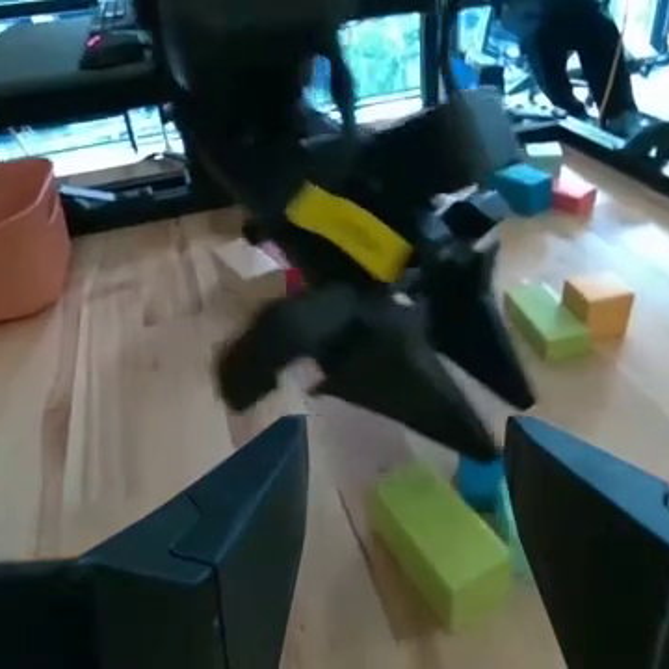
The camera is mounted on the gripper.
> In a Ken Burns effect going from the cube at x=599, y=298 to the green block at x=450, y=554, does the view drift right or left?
left
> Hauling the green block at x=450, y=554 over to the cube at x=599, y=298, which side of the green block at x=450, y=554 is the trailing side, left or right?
left
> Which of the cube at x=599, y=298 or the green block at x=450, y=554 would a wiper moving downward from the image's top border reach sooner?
the cube
